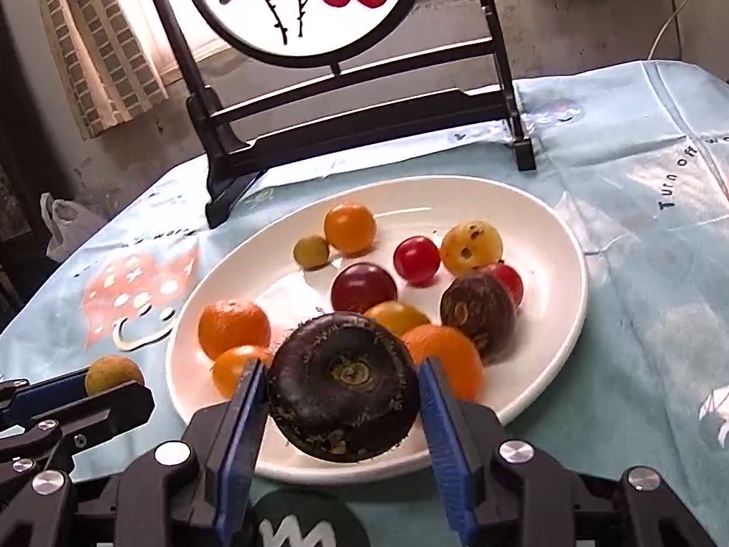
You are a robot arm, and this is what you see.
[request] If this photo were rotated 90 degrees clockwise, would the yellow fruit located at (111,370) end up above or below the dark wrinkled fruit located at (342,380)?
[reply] above
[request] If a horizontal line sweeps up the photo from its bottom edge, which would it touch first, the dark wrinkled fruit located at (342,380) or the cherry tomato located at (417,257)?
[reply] the dark wrinkled fruit
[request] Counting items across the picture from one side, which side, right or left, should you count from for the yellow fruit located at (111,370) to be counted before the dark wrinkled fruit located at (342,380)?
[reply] left
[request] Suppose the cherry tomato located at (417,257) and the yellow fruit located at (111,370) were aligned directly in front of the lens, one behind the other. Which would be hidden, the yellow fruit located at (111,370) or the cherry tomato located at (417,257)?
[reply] the cherry tomato
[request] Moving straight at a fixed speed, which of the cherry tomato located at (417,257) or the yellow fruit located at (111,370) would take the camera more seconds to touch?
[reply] the cherry tomato
